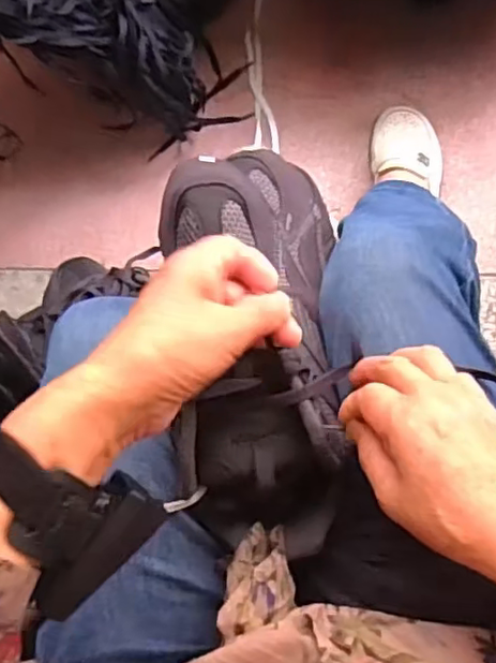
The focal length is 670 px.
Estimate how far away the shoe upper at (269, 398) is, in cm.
43.8
